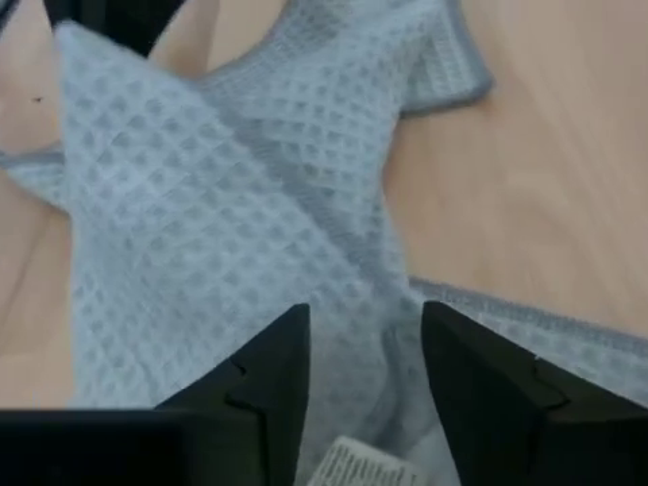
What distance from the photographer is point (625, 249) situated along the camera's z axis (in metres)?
0.146

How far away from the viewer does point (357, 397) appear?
12.6 cm

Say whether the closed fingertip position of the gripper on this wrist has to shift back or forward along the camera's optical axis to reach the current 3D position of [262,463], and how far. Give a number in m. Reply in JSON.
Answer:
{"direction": "back", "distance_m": 0.051}

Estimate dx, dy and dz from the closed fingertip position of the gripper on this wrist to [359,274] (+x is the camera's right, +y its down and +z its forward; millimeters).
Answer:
(0, -9, 24)

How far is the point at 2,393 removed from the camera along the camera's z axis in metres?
0.167

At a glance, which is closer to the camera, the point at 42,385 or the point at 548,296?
the point at 548,296

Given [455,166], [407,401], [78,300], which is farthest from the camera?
[455,166]

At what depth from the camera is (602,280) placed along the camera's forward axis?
14.2 centimetres

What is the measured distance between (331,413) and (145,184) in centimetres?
9.0

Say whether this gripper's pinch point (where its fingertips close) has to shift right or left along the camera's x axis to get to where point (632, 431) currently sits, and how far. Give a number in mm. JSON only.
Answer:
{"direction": "right", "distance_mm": 20}

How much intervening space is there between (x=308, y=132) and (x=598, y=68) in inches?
5.27

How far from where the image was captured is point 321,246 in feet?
0.441

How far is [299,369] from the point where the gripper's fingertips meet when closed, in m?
0.030

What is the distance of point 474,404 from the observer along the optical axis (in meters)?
0.077

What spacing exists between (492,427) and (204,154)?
109 millimetres

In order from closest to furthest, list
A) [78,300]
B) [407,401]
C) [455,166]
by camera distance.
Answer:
[407,401] < [78,300] < [455,166]

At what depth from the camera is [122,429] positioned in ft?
0.114

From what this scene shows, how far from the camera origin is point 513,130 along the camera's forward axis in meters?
0.181

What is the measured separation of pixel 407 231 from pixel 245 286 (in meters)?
0.068

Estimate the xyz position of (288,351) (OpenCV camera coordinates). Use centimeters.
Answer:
(-0.6, 1.9, 7.7)

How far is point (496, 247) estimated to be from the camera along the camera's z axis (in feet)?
0.511

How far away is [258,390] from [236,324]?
0.232 ft

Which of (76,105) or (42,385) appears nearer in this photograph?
(76,105)

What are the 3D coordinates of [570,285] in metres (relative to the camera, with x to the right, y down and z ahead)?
(0.081, 0.014, 0.143)

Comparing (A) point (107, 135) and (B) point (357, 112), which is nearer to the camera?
(A) point (107, 135)

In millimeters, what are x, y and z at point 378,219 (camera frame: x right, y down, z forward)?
(20, -8, 157)

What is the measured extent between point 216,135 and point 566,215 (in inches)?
4.90
